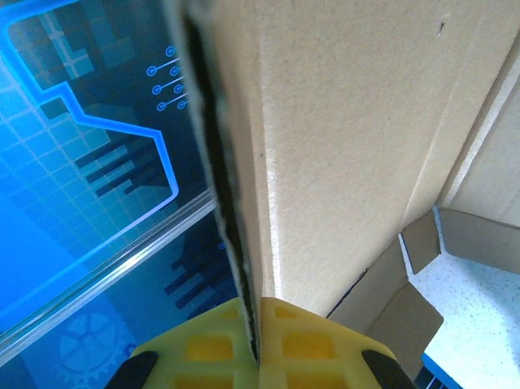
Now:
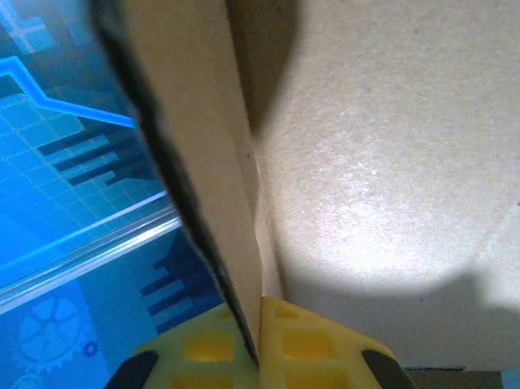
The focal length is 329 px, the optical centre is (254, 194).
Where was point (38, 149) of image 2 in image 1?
[75, 162]
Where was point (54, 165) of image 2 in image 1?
[86, 177]
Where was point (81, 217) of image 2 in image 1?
[104, 230]
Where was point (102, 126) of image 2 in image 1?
[123, 137]
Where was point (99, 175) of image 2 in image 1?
[119, 184]
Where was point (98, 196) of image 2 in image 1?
[118, 206]
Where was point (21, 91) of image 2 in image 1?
[67, 111]
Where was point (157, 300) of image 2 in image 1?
[182, 295]
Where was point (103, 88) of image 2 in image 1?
[125, 102]
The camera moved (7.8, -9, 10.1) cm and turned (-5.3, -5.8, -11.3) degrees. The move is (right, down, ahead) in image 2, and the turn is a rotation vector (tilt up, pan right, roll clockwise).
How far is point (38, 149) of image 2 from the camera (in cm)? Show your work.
In image 1: (75, 162)
Lens distortion: small
With the camera's turn undone = (75, 162) rotated by (5.3, 5.8, 11.3) degrees = (125, 103)
Parallax in x = 125 - 38 = 87 px
Pixels from centre = 125 - 254 = -129 px
Depth = (focal length * move right - pixels from centre * move ahead) / parallax = (329 * 7.8 - (-129) * 10.1) / 87 = (2566.2 - (-1302.9)) / 87 = 3869.1 / 87 = 44.5 cm
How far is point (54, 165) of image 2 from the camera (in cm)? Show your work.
In image 1: (86, 177)
Lens distortion: small
With the camera's turn undone = (86, 177) rotated by (5.3, 5.8, 11.3) degrees = (133, 119)
Parallax in x = 133 - 54 = 79 px
Pixels from centre = 133 - 254 = -121 px
Depth = (focal length * move right - pixels from centre * move ahead) / parallax = (329 * 7.8 - (-121) * 10.1) / 79 = (2566.2 - (-1222.1)) / 79 = 3788.3 / 79 = 48.0 cm
